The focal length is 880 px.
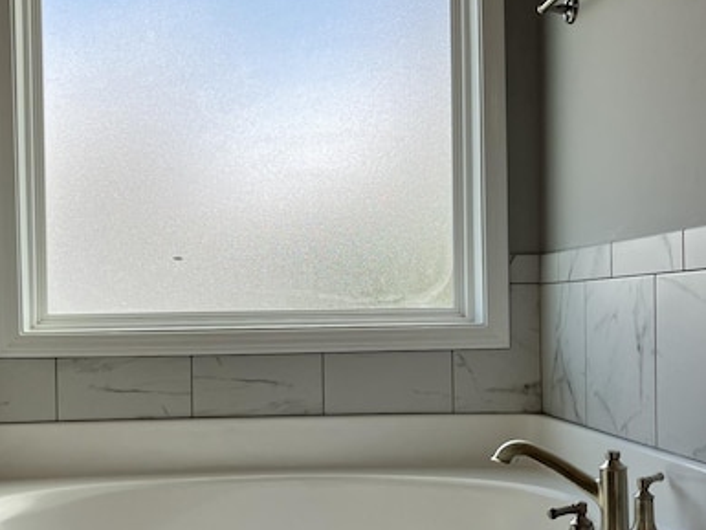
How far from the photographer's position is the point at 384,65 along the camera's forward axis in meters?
2.41

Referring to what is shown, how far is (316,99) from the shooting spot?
7.78 ft

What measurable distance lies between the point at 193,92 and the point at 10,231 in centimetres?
60

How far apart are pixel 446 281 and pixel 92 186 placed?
969mm

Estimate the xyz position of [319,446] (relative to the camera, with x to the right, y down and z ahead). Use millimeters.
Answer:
(-85, 464, 2231)

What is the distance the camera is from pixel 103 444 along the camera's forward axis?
84.3 inches

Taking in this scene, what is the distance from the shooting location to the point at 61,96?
7.43ft

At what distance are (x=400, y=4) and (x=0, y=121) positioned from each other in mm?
1088

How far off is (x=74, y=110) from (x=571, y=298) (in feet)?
4.38

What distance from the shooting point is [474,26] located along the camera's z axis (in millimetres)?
2365

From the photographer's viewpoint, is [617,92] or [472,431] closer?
[617,92]

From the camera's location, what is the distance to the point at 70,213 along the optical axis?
7.41ft

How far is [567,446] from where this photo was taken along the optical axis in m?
2.10

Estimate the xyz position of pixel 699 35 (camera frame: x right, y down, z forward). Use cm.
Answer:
(59, -39, 159)

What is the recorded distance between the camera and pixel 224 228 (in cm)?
231

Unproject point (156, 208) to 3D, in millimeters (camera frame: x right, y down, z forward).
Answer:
(-516, -150, 2293)

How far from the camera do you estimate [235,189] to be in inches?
91.6

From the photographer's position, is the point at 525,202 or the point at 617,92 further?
the point at 525,202

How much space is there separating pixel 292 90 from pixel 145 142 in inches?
16.2

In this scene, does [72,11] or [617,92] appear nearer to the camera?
[617,92]

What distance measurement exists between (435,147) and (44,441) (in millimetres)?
1271
